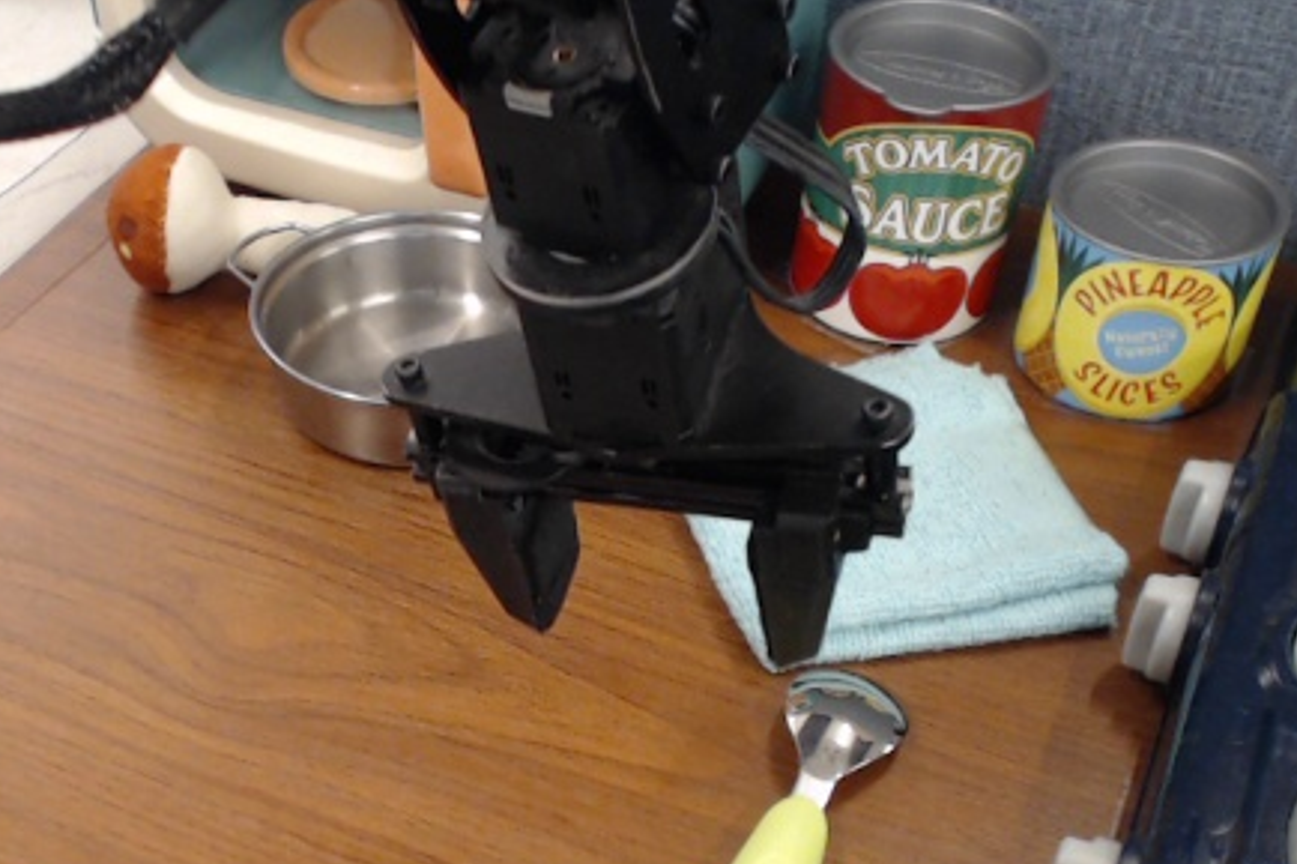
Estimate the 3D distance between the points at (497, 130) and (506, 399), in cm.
7.1
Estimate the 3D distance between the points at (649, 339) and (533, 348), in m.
0.02
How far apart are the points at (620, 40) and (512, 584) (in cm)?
13.2
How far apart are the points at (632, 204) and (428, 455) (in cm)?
9.6
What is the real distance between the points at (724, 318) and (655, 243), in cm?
4.7
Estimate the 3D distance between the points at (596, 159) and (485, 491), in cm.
9.3
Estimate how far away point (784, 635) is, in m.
0.37
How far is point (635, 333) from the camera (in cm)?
30.8
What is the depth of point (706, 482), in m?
0.35
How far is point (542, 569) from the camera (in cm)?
38.4
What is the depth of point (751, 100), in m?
0.29
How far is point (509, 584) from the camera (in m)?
0.38
